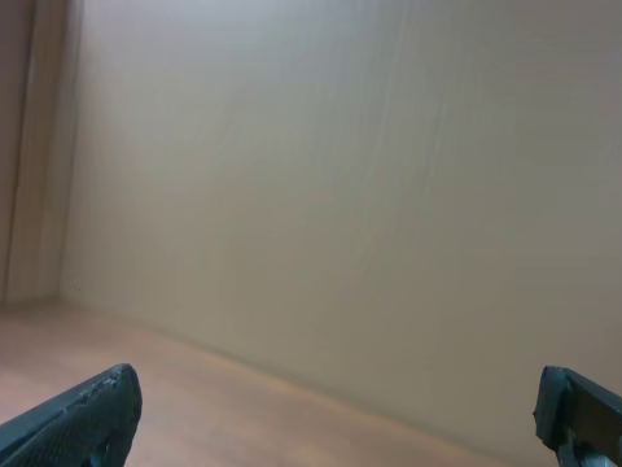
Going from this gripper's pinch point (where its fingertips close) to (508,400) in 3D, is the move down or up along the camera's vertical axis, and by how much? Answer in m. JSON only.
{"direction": "down", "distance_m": 0.210}

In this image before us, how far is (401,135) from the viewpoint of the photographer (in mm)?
655

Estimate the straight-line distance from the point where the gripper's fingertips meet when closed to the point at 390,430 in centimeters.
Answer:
62.1

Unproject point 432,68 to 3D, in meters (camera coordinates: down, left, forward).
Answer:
(-0.253, -0.186, 0.628)

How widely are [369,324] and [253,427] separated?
235 millimetres

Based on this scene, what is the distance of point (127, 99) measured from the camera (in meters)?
0.93

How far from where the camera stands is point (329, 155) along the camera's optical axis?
0.71m

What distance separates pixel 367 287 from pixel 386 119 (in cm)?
27.3

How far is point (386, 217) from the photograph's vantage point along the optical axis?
671 mm

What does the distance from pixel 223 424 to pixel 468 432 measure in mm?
365

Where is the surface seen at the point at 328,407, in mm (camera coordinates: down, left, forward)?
(283, -30, 682)

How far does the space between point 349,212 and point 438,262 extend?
0.553 feet

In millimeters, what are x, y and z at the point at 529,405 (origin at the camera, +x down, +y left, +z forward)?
(248, -316, 580)

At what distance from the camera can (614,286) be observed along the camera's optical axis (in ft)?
1.72

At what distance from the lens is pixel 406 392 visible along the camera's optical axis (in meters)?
0.67

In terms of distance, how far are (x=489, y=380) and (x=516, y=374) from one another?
0.04 m

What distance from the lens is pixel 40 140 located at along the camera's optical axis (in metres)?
0.96

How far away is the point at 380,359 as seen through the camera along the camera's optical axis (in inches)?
26.97

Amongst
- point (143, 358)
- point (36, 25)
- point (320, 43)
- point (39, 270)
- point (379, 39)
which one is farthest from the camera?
point (39, 270)

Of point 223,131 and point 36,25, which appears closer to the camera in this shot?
point 223,131

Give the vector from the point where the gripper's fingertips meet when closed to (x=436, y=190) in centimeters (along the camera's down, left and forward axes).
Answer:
(-10.1, -18.5, 53.8)

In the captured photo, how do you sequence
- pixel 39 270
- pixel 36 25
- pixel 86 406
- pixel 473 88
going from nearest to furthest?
pixel 86 406 < pixel 473 88 < pixel 36 25 < pixel 39 270

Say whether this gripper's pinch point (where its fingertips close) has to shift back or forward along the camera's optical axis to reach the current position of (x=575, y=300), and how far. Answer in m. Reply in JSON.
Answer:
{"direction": "forward", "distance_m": 0.452}

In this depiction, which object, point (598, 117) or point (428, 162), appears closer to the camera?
point (598, 117)

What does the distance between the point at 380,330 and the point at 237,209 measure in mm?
346

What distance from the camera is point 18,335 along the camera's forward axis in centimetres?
80.0

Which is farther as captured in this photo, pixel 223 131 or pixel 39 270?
pixel 39 270
